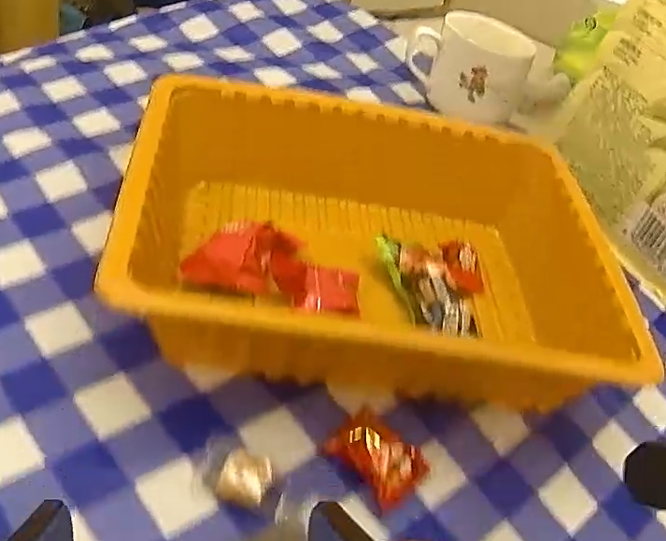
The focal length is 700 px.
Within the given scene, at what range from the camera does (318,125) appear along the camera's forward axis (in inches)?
17.44

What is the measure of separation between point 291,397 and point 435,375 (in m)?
0.07

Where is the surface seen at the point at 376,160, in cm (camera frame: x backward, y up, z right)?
(-45.8, 7.3, 3.0)

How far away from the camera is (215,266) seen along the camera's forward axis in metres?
0.37

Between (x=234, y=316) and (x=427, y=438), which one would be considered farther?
(x=427, y=438)

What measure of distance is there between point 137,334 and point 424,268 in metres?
0.16

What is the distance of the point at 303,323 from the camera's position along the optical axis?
11.18 inches

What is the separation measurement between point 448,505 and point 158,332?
6.25 inches

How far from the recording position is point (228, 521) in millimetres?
278

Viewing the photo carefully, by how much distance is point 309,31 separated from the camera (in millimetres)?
660

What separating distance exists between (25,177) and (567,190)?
1.138 ft

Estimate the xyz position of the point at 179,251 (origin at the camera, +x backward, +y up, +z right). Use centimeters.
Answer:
(-39.6, 1.1, -8.8)

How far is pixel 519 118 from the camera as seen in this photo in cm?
64.1

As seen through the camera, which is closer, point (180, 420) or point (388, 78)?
point (180, 420)

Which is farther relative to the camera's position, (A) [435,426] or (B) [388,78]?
(B) [388,78]

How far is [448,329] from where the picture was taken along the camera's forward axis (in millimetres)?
374

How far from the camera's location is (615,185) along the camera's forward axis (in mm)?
507

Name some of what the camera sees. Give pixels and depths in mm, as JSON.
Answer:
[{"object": "mug", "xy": [475, 64], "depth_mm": 552}, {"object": "small pale wrapped sweet", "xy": [244, 475], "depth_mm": 285}, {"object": "red packet", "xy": [375, 456], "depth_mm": 306}, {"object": "orange tray", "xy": [359, 148], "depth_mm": 453}]
